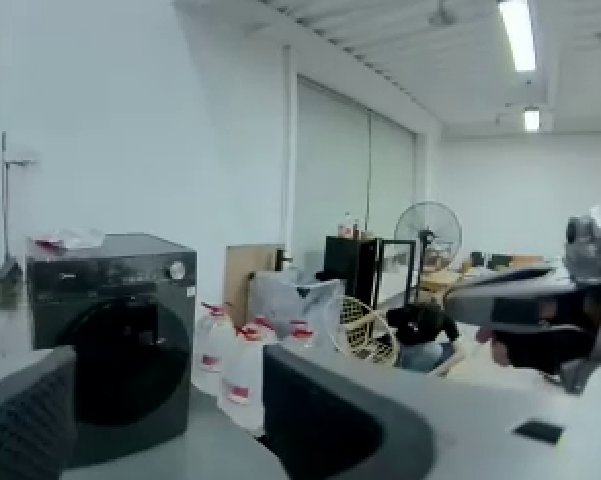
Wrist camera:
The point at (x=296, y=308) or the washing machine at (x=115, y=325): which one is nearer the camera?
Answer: Checking the point at (x=296, y=308) against the washing machine at (x=115, y=325), the one with less depth is the washing machine at (x=115, y=325).
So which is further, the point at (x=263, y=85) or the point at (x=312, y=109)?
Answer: Of the pair the point at (x=263, y=85) and the point at (x=312, y=109), the one farther out is the point at (x=312, y=109).
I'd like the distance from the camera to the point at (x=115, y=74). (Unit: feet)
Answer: Seen from the camera, the point at (x=115, y=74) lies at a depth of 4.5 feet.
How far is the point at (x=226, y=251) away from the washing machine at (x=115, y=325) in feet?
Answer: The point at (x=226, y=251) and the washing machine at (x=115, y=325) are 4.5 feet apart.
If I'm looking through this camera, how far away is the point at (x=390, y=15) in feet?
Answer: The distance between the lens and the point at (x=390, y=15) is 7.8 feet.
